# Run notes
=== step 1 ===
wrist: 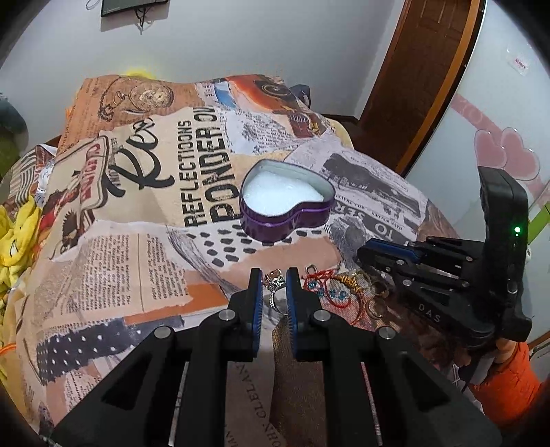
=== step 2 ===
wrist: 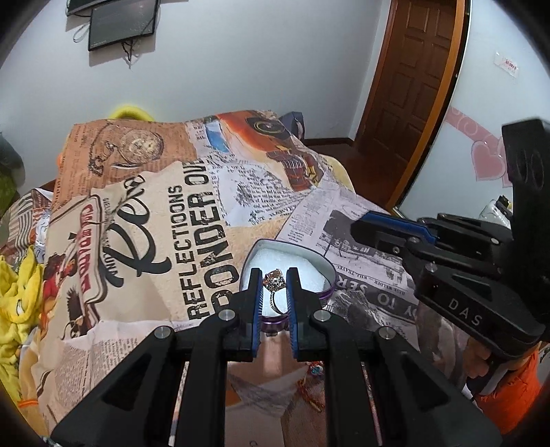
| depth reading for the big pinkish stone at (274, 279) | 15.4 centimeters |
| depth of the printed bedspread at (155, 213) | 27.1 centimeters |
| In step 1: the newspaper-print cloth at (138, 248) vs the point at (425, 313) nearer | The point at (425, 313) |
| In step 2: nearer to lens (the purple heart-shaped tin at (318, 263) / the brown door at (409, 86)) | The purple heart-shaped tin |
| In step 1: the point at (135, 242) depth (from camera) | 14.9 centimeters |
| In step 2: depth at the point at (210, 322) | 7.4 centimeters |
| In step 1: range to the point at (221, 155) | 28.1 centimeters |
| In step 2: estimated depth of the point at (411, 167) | 102.9 centimeters |
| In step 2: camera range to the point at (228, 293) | 22.1 centimeters |
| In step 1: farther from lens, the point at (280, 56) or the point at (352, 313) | The point at (280, 56) |
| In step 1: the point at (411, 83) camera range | 129.3 centimeters |
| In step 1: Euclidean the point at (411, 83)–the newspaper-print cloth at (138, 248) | 215.9 centimeters |
